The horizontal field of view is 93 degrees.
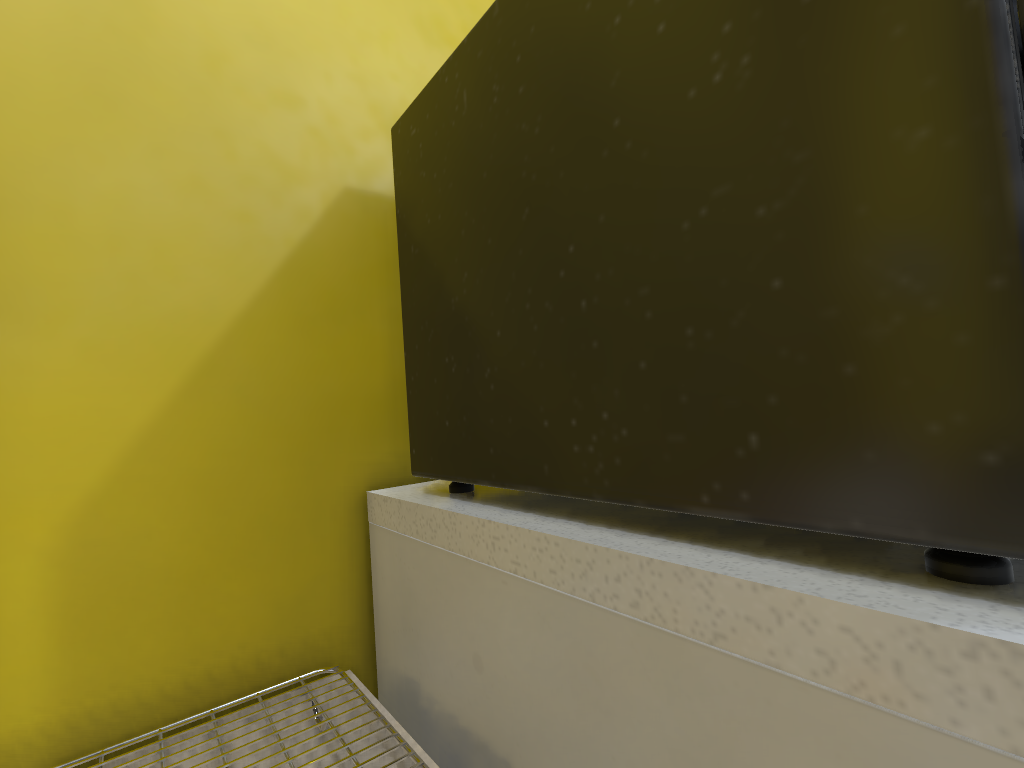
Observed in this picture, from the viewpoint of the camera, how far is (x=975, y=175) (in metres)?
0.147

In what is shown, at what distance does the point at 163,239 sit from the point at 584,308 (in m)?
0.370

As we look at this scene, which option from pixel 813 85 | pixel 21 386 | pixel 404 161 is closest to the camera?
pixel 813 85

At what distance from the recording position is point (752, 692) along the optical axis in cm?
18.4

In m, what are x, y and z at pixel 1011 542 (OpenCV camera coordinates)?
(0.148, 0.047, 0.143)

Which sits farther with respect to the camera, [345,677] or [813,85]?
[345,677]

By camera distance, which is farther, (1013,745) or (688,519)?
(688,519)

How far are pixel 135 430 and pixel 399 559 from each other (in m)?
0.238

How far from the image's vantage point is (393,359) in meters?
0.526

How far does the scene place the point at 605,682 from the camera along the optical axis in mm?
243

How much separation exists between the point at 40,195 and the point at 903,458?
1.814ft

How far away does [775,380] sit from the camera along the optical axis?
7.65 inches

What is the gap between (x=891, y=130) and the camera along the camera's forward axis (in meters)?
0.163

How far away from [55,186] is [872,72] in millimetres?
517

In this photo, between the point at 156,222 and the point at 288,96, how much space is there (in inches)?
7.30

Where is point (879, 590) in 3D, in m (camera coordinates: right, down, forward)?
(0.127, 0.071, 0.167)

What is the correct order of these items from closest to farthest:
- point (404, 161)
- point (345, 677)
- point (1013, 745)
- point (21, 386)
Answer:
point (1013, 745)
point (21, 386)
point (345, 677)
point (404, 161)

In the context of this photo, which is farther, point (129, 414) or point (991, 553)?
point (129, 414)

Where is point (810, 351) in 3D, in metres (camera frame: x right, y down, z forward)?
(0.114, -0.012, 0.184)

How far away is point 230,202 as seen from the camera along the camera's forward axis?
0.442m

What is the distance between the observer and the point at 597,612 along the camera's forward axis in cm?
24.6

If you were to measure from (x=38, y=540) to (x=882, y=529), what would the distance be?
1.659 feet

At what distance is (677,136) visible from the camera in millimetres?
227
